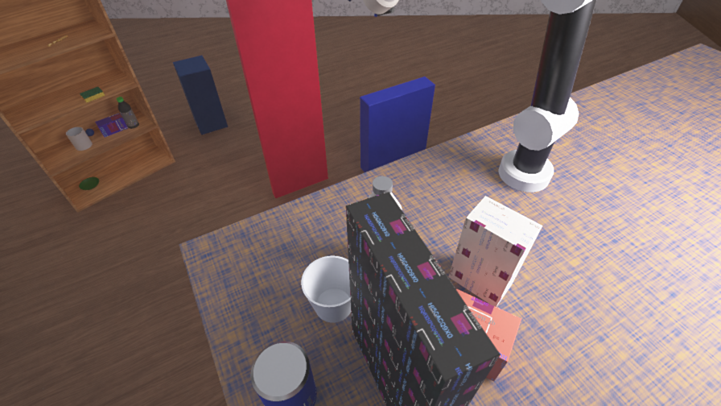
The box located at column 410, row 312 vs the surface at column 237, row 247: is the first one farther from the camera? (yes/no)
No
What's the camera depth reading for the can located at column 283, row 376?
About 49.5 cm
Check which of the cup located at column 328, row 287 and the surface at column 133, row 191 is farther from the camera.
The surface at column 133, row 191
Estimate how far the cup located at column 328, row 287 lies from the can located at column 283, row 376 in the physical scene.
About 21.4 cm
